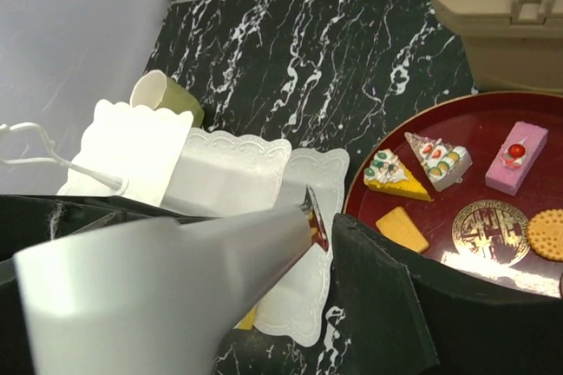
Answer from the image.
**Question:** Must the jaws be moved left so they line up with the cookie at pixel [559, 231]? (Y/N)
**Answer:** N

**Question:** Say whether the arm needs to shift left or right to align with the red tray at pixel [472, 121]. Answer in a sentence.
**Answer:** To grasp the red tray at pixel [472, 121], the jaws have to slide right.

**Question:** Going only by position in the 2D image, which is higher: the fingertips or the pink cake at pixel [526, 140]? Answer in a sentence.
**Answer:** The pink cake at pixel [526, 140] is higher in the 2D image.

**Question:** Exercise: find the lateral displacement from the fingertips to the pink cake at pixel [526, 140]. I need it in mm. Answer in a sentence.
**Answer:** The side-to-side move that centers the gripper on the pink cake at pixel [526, 140] is 284 millimeters to the right.

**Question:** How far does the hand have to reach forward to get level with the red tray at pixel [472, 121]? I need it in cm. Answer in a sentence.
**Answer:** Depth-wise, along the approach, the red tray at pixel [472, 121] lies in front of the fingers by 23.8 centimeters.

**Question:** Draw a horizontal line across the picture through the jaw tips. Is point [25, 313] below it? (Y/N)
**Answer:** Y.

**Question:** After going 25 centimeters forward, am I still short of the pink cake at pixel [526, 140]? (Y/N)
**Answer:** N

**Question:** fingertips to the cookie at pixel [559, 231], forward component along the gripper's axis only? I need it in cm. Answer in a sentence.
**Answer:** The approach-axis offset between the TCP and the cookie at pixel [559, 231] is 9.7 centimeters.

